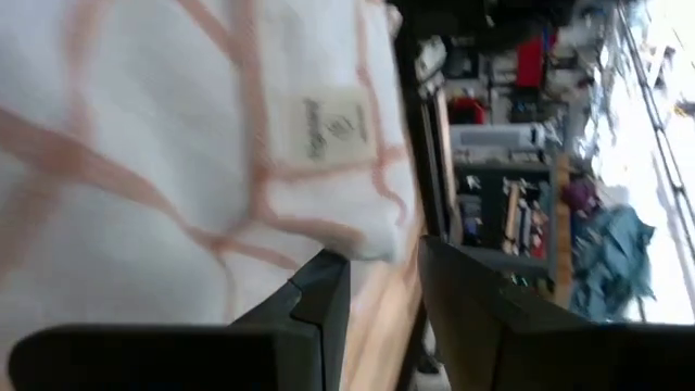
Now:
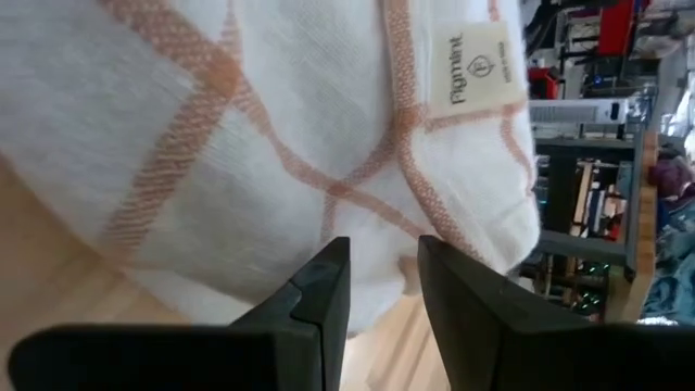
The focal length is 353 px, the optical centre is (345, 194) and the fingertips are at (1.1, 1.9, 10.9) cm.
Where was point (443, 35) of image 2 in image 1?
[299, 98]
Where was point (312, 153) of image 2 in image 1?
[190, 214]
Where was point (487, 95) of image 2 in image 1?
[346, 151]
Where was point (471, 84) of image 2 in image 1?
[330, 142]
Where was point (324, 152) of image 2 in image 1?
[199, 212]
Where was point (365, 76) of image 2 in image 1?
[232, 138]
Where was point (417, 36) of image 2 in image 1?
[271, 100]
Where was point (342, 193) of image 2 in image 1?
[224, 246]
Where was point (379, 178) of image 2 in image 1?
[253, 228]
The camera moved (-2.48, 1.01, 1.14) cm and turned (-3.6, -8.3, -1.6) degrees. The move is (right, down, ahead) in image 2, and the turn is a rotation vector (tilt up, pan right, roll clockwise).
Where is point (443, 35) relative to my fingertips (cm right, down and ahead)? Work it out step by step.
Match in image 1: (299, 98)
Lens distortion: small
Without the rotation = (299, 98) rotated by (3.6, 8.3, 1.6) degrees = (353, 74)
Disparity in x = 353 - 443 = -90 px
Pixels from centre = 353 - 345 = 8 px
Depth = (focal length * move right - pixels from centre * move ahead) / disparity = (353 * (-2.48) - 8 * 1.14) / (-90) = (-875.44 - 9.12) / (-90) = -884.56 / (-90) = 9.8 cm
Right of the camera = (x - centre x) * depth / focal length = (443 - 345) * 9.8 / 353 = 2.7 cm
Down from the camera = (y - centre y) * depth / focal length = (35 - 194) * 9.8 / 353 = -4.4 cm
From the fingertips = (right, down, depth) - fingertips = (2.7, -4.4, 9.8) - (1.1, 1.9, 10.9) = (1.6, -6.3, -1.1) cm
Would the fingertips close on that exact spot? no
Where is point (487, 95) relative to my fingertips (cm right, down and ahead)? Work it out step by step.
Match in image 1: (346, 151)
Lens distortion: small
Without the rotation = (346, 151) rotated by (3.6, 8.3, 1.6) degrees = (399, 128)
Disparity in x = 399 - 487 = -88 px
Pixels from centre = 399 - 345 = 54 px
Depth = (focal length * move right - pixels from centre * move ahead) / disparity = (353 * (-2.48) - 54 * 1.14) / (-88) = (-875.44 - 61.56) / (-88) = -937 / (-88) = 10.6 cm
Right of the camera = (x - centre x) * depth / focal length = (487 - 345) * 10.6 / 353 = 4.3 cm
Down from the camera = (y - centre y) * depth / focal length = (95 - 194) * 10.6 / 353 = -3.0 cm
From the fingertips = (right, down, depth) - fingertips = (4.3, -3.0, 10.6) - (1.1, 1.9, 10.9) = (3.2, -4.9, -0.3) cm
Would the fingertips close on that exact spot? no
